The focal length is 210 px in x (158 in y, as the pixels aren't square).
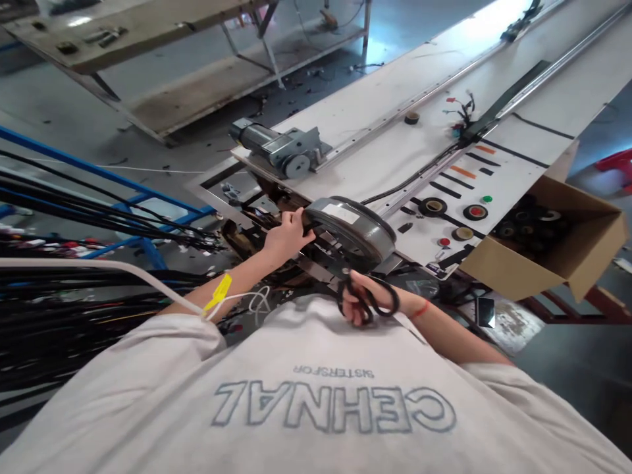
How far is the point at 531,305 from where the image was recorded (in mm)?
901

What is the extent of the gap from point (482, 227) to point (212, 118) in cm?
236.6

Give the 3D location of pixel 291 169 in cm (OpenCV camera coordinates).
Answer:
(-6.2, -23.6, 56.1)

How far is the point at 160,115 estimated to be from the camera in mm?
1751

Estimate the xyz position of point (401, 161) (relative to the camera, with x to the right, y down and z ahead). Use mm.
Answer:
(266, -310, 614)

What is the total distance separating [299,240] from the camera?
0.419 meters

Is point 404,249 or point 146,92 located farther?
point 146,92

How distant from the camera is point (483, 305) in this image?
94.1 cm

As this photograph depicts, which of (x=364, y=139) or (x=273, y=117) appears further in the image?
(x=273, y=117)

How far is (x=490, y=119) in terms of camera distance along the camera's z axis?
0.525 meters

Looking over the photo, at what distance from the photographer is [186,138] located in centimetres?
196.4

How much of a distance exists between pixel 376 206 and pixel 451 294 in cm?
124.3

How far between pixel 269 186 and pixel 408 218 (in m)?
0.565

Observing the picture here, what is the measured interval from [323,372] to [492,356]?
0.894 ft

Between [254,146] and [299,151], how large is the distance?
0.454 feet

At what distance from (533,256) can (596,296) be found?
339mm

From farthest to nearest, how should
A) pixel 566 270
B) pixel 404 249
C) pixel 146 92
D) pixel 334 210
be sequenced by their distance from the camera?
pixel 146 92, pixel 566 270, pixel 404 249, pixel 334 210

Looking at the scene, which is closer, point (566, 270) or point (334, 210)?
point (334, 210)

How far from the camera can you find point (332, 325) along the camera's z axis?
0.335 meters

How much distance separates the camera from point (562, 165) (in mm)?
772

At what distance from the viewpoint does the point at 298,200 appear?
83.0 cm

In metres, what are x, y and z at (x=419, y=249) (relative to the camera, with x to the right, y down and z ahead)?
(0.269, 0.044, 0.511)

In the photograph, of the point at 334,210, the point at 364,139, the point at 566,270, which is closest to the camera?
the point at 334,210
